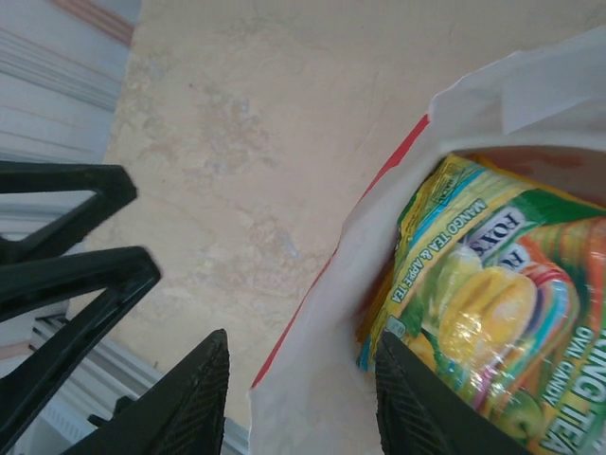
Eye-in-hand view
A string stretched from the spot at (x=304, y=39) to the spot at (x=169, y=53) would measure 199 millimeters.
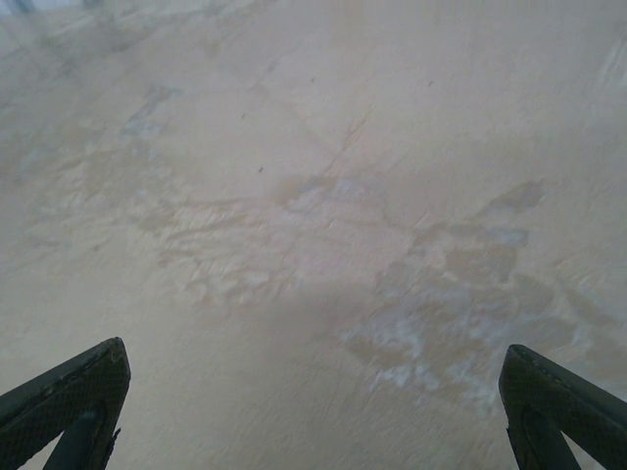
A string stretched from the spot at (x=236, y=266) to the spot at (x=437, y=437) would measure 106 millimeters.
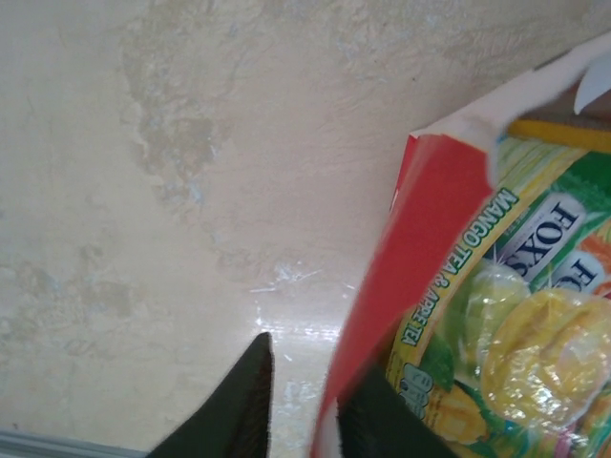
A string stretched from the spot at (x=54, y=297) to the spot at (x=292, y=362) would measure 290 millimeters.
